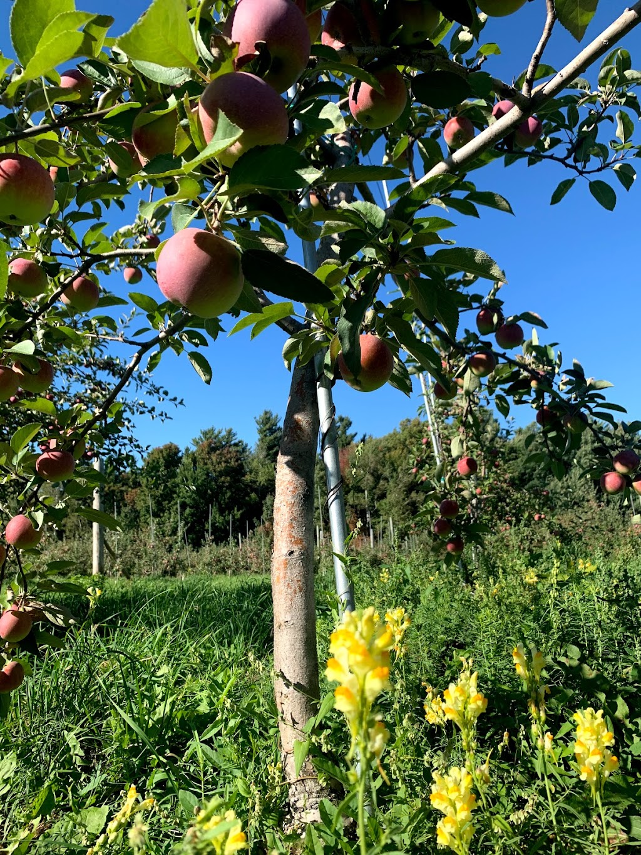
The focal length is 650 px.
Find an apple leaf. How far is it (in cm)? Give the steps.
Location: (283, 277)
Edges: (243, 259), (332, 299)
Span in the image = sqrt((332 - 243)**2 + (299 - 259)**2) = 98 px
Physical span ~ 8.9 cm
Depth = focal length * physical span / span in the image = 650 * 8.9 / 98 = 59.0 cm
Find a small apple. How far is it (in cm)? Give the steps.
Location: (243, 113)
Edges: (207, 87), (283, 142)
Span in the image = sqrt((283 - 207)**2 + (142 - 87)**2) = 94 px
Physical span ~ 7.4 cm
Depth = focal length * physical span / span in the image = 650 * 7.4 / 94 = 51.2 cm
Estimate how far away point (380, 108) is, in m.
0.724
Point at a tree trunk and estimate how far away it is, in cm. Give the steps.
Location: (296, 588)
Edges: (296, 366), (296, 824)
Span in the image = 824 - 366 = 458 px
Physical span ~ 92.9 cm
Depth = focal length * physical span / span in the image = 650 * 92.9 / 458 = 131.8 cm
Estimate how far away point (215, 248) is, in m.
0.545
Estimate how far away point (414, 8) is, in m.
0.650
